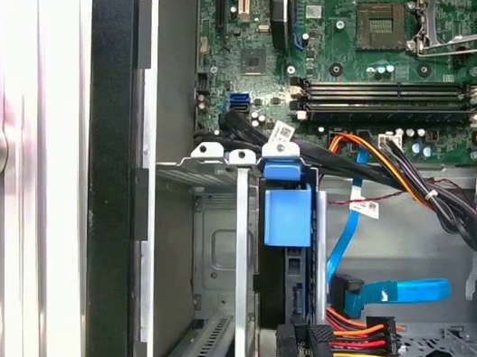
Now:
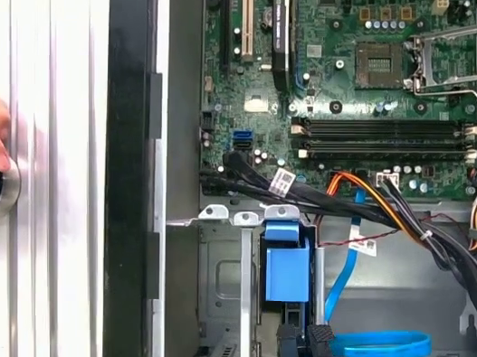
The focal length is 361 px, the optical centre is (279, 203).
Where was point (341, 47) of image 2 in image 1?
[342, 8]
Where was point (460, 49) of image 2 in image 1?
[464, 9]
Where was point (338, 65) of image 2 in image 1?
[339, 26]
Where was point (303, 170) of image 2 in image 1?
[302, 135]
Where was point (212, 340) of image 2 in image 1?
[207, 313]
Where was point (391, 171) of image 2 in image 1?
[394, 133]
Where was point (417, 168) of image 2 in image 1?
[421, 131]
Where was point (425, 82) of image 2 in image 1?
[429, 43]
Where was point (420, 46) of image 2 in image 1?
[423, 6]
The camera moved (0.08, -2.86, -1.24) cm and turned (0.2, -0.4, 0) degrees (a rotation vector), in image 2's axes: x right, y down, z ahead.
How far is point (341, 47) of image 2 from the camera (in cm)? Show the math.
Match in image 1: (342, 8)
Lens distortion: small
Without the rotation = (342, 8) rotated by (-0.2, 0.4, 0) degrees = (344, 9)
Disparity in y = 9 − 47 = -38 px
Pixels from centre = 9 − 203 = -194 px
Depth = (focal length × move down − pixels from centre × move ahead) ÷ disparity = (361 × (-2.86) − (-194) × (-1.24)) ÷ (-38) = (-1032.46 − 240.56) ÷ (-38) = -1273.02 ÷ (-38) = 33.5 cm
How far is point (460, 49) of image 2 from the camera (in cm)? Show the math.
Match in image 1: (464, 9)
Lens distortion: small
Without the rotation = (464, 9) rotated by (-0.2, 0.4, 0) degrees = (467, 10)
Disparity in y = 10 − 49 = -39 px
Pixels from centre = 10 − 203 = -193 px
Depth = (focal length × move down − pixels from centre × move ahead) ÷ disparity = (361 × (-2.86) − (-193) × (-1.24)) ÷ (-39) = (-1032.46 − 239.32) ÷ (-39) = -1271.78 ÷ (-39) = 32.6 cm
